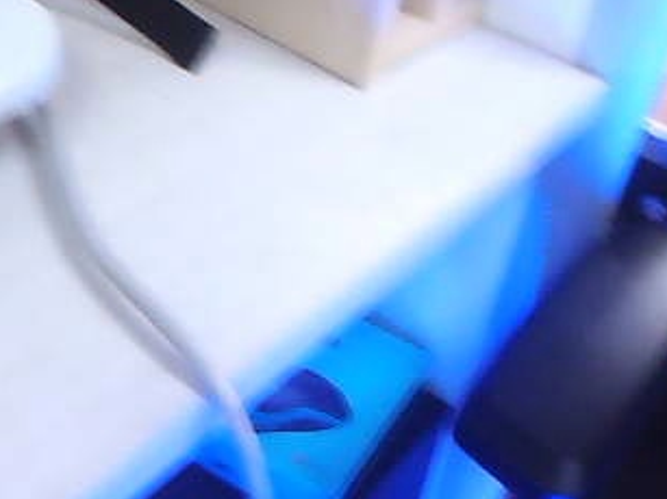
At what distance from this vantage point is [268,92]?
0.487 m

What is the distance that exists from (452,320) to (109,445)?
43.5cm

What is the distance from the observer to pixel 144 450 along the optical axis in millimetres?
320

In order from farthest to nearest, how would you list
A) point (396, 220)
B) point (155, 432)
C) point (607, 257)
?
point (607, 257), point (396, 220), point (155, 432)

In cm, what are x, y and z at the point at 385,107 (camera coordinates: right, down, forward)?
(2.6, -7.2, 49.6)

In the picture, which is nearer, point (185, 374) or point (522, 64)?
point (185, 374)

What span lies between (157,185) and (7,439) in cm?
13.7

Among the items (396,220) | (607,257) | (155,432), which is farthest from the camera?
(607,257)

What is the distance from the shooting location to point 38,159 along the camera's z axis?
1.354ft

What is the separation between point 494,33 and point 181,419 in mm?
341

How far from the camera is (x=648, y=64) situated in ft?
1.767

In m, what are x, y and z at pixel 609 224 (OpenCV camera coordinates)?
(0.174, -0.016, 0.618)

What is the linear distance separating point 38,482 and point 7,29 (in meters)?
0.186

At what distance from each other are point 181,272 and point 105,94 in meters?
0.122

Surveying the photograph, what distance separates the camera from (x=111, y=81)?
46.7cm

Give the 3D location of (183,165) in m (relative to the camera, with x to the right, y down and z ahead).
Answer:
(-0.065, -0.037, 0.430)

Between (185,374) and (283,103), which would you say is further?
(283,103)

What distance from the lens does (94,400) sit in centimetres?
32.9

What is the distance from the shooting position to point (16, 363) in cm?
33.4

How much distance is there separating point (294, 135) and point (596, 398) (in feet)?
0.646

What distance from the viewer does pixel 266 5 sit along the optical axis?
52.8 cm

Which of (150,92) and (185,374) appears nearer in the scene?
(185,374)

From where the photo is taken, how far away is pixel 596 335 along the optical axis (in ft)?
1.725
